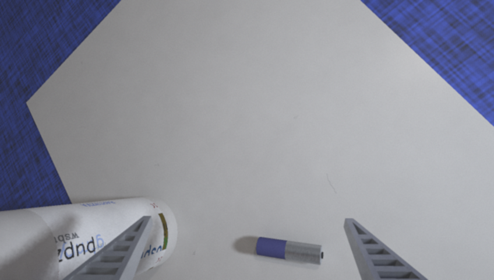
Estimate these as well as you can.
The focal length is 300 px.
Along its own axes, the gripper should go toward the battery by 3.2 centimeters right and 7.9 centimeters down.
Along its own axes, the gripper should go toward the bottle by 10.5 centimeters left and 3.8 centimeters down.
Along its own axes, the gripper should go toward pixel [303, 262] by 4.3 centimeters right and 9.5 centimeters down.
